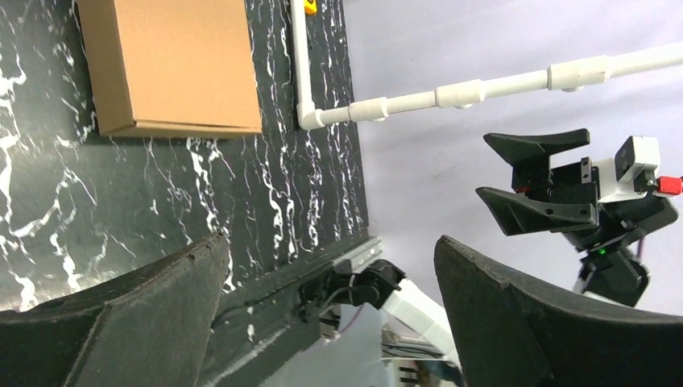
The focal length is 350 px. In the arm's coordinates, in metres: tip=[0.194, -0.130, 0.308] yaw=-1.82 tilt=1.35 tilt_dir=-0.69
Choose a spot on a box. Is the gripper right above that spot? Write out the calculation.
Box: at (169, 47)
Where the gripper would land: (17, 252)
Offset right in the image ~ 0.068 m
Offset up in the image ~ 0.209 m
Image right, in the arm's axes = (cos(yaw), sin(yaw)) = (cos(-1.82), sin(-1.82)) = (-0.247, -0.969)
Image up, in the arm's axes = (-sin(yaw), cos(yaw)) = (0.969, -0.247)
Move = offset right * image right + offset up * image up = 0.068 * (-0.247, -0.969) + 0.209 * (0.969, -0.247) = (0.186, -0.118) m
Target = tip + move = (0.194, -0.130) + (0.186, -0.118) = (0.380, -0.248) m
Length of the move = sqrt(0.186**2 + (-0.118)**2) = 0.220 m
Lined up (within 0.02 m)? 0.220 >= 0.02, so no
